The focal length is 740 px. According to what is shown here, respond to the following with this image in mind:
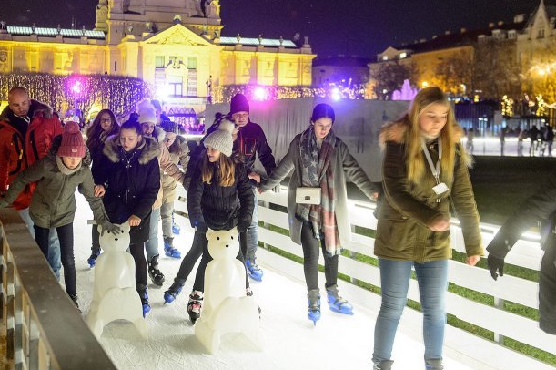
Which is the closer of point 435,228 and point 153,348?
point 435,228

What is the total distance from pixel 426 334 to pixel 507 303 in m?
4.24

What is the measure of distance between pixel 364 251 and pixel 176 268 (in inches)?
93.3

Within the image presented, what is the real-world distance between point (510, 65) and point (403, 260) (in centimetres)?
6458

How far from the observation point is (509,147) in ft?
122

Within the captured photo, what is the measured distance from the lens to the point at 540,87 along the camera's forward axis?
56.7 metres

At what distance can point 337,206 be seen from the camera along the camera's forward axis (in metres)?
5.65

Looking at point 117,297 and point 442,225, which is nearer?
point 442,225

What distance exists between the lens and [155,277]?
6.91 metres

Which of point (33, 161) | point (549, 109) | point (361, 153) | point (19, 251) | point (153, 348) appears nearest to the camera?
point (19, 251)

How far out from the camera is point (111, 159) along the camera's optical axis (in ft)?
18.4

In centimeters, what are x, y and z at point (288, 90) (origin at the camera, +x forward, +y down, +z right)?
(7390, -940, 108)

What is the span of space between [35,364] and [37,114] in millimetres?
3582

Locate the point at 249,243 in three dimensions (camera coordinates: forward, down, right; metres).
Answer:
(7.66, 0.61, -0.29)

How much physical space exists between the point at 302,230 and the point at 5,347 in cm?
229

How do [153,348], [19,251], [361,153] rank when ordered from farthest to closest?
[361,153] > [153,348] > [19,251]

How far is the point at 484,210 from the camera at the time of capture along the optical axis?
13938 millimetres

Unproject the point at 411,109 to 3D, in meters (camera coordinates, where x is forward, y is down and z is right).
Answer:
(3.88, -0.39, 0.70)

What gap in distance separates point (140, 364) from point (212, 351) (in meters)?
0.47

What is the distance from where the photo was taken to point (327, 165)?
5.61m

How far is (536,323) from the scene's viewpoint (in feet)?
14.5

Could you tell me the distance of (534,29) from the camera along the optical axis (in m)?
71.2

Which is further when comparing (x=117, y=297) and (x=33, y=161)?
(x=33, y=161)
